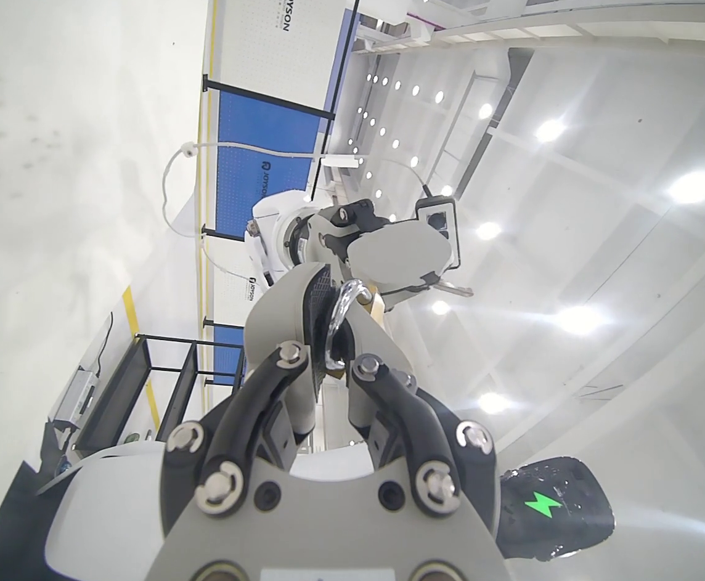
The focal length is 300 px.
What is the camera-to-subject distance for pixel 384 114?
11.12 meters

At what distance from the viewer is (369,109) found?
11185mm

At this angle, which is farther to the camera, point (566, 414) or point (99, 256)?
point (566, 414)

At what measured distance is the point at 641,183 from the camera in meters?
5.41

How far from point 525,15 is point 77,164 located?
33.621 ft

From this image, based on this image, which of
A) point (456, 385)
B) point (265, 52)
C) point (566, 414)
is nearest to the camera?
point (265, 52)

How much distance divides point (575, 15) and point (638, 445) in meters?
8.30

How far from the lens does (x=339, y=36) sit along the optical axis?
2.32m

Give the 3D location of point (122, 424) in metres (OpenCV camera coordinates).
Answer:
(-1.523, 0.893, 1.806)

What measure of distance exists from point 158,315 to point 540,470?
8.884ft

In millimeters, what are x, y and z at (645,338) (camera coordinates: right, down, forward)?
(5381, 882, 5312)

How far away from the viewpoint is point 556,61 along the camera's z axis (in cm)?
679.5

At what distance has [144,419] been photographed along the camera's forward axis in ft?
8.07

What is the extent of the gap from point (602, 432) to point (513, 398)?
1981mm

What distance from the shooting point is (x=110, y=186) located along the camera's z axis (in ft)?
0.94

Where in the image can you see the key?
[453,287]

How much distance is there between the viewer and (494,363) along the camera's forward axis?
7.78 m

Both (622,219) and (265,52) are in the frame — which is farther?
(622,219)
